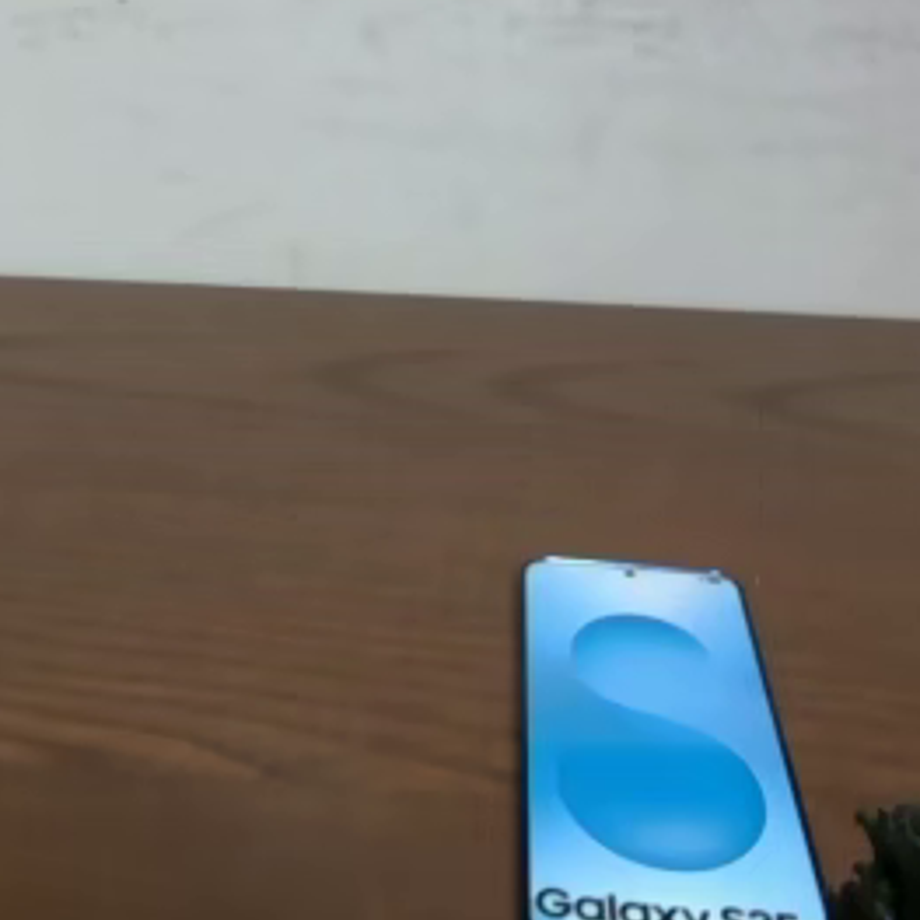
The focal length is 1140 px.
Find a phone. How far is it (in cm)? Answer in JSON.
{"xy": [673, 890], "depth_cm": 27.8}
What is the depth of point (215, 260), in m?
0.616
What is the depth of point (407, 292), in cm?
61.7
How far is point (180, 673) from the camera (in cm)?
35.5
